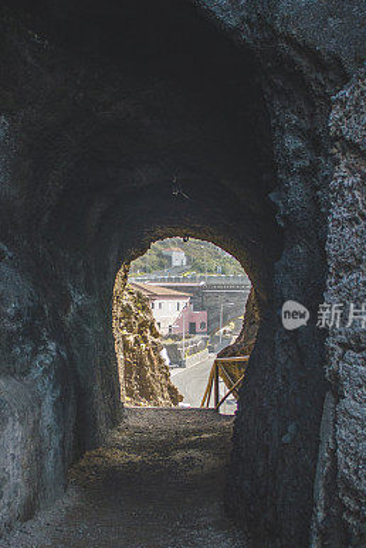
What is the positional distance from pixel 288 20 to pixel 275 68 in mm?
251

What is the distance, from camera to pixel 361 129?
270 centimetres

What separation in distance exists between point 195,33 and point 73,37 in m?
0.90

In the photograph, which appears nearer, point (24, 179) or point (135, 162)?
point (24, 179)

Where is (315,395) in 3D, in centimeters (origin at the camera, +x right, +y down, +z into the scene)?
(73, 68, 358)

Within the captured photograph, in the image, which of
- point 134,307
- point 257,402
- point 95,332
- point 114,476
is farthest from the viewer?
point 134,307

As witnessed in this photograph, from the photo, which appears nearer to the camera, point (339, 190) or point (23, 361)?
point (339, 190)

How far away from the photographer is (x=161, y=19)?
4041 mm

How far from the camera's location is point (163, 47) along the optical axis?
14.3 feet

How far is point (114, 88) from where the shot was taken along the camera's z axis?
4829 millimetres

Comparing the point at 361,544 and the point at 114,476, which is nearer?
the point at 361,544

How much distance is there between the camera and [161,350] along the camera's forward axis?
1385 centimetres

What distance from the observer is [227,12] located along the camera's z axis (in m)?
3.64

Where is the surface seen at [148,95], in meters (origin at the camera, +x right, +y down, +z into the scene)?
(-0.27, -1.34, 4.91)

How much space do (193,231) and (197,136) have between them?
3956mm

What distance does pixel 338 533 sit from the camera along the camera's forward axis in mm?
2755

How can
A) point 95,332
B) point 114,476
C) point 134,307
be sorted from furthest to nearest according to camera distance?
point 134,307 > point 95,332 > point 114,476

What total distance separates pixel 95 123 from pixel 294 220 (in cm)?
204

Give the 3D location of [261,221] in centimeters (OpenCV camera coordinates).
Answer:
(65, -43, 551)

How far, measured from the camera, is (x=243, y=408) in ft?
15.5

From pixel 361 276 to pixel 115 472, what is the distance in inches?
156

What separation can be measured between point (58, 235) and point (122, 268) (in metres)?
4.16

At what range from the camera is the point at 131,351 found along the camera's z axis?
1199cm
